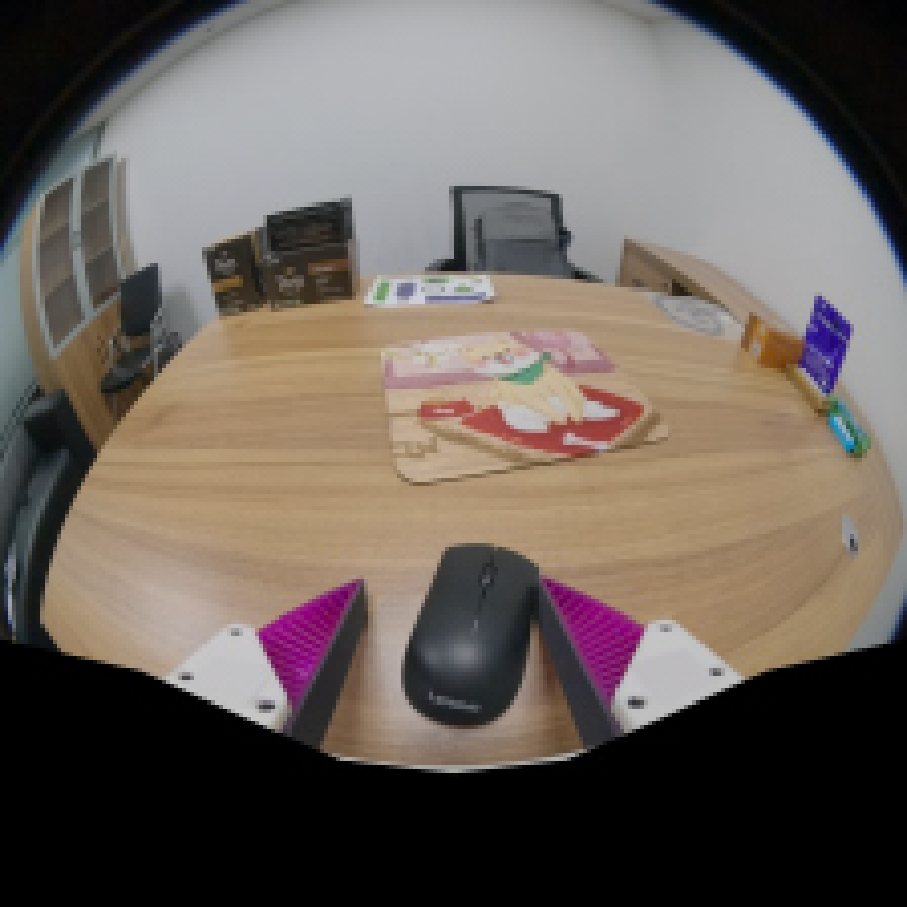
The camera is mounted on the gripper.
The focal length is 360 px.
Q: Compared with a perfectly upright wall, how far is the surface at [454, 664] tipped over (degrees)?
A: 86
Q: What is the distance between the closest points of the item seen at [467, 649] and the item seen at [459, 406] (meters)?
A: 0.063
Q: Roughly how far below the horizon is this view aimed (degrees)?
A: 46
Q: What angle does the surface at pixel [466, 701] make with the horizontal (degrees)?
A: 28
